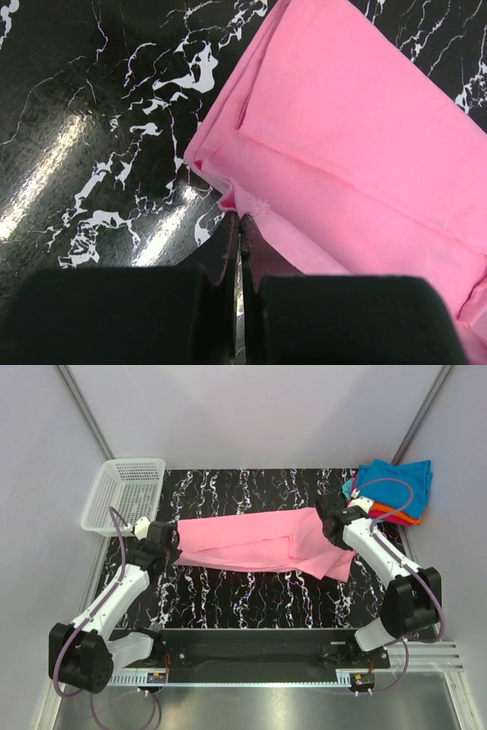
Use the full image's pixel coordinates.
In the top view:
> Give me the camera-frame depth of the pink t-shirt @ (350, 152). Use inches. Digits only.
11
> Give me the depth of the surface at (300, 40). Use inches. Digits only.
10
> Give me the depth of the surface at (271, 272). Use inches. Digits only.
3
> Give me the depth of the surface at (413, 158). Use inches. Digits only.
13
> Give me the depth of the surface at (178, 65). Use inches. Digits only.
9
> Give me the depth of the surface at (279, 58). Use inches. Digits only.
10
